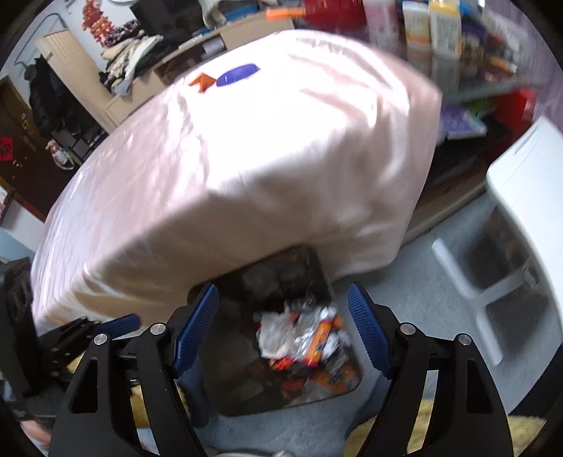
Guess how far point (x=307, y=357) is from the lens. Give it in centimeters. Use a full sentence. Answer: From the lens, point (x=307, y=357) is about 37.0cm away.
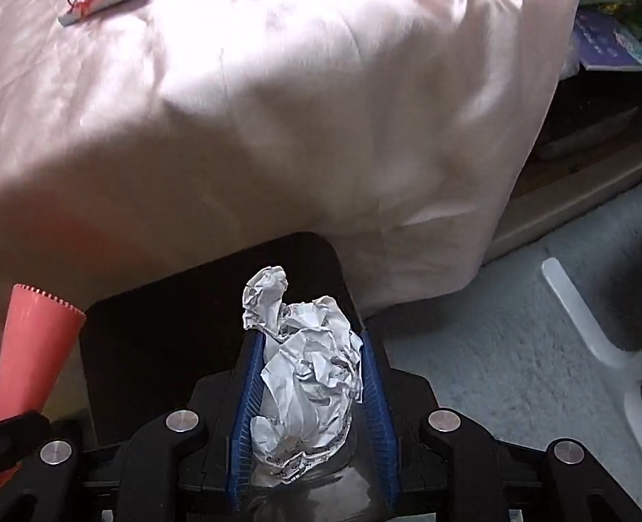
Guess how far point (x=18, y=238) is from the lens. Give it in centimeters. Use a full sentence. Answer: From the lens, point (x=18, y=238) is about 16.3cm away.
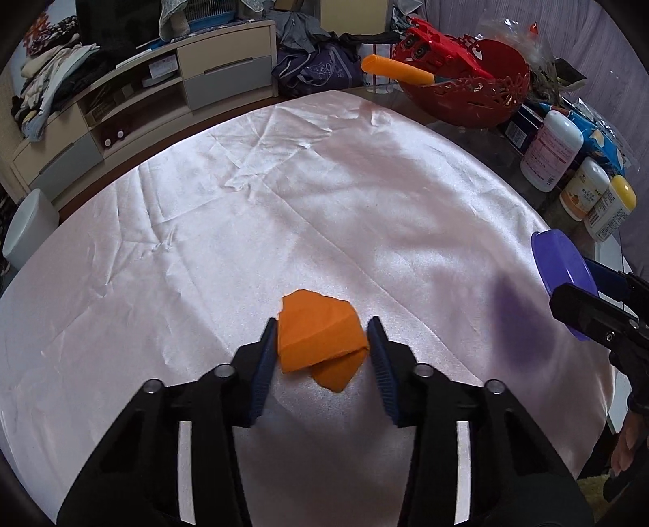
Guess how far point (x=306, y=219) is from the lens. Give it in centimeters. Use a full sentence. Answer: From the lens, point (x=306, y=219) is about 17.1cm away.
